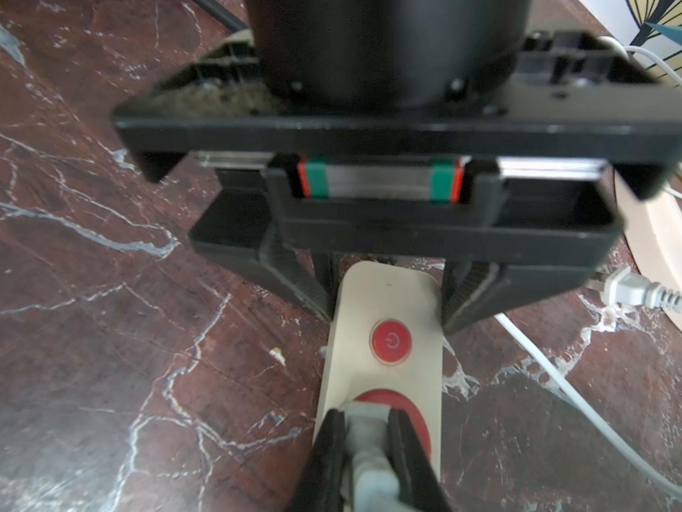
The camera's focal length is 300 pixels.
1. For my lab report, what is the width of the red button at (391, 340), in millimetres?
17 mm.
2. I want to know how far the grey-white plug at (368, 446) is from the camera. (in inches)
3.1 in.
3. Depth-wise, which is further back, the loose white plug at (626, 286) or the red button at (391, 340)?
The loose white plug.
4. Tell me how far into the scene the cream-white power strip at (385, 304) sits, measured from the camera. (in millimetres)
127 mm.
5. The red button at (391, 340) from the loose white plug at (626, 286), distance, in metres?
0.170 m.
